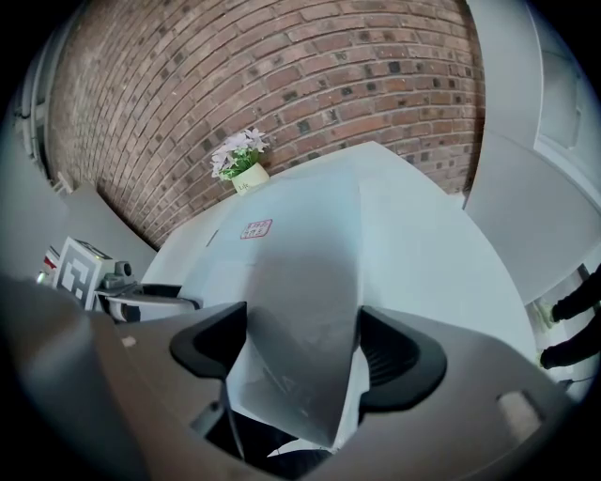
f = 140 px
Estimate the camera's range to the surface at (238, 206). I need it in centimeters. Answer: 18.8 cm.
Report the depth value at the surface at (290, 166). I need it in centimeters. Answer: 50.0 cm.
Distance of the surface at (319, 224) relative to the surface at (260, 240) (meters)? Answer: 0.056 m.
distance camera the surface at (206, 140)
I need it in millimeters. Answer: 405 mm.
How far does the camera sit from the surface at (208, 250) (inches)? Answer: 6.0 in.
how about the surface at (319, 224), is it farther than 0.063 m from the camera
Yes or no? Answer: Yes.
